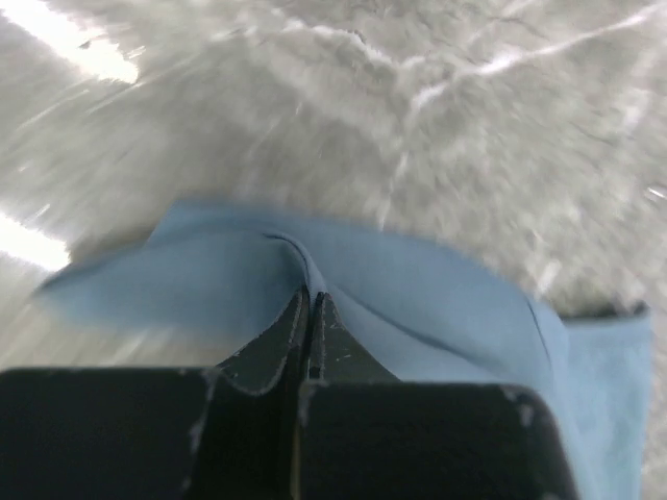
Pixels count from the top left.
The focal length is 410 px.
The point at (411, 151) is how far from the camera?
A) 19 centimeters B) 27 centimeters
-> A
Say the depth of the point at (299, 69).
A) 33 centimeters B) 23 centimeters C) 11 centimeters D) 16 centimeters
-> D
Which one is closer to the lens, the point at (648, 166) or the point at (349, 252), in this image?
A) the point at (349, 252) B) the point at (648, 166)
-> A
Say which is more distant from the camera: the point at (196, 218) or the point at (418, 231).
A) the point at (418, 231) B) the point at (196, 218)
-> A
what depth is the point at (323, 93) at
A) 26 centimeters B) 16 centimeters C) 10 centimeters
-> B
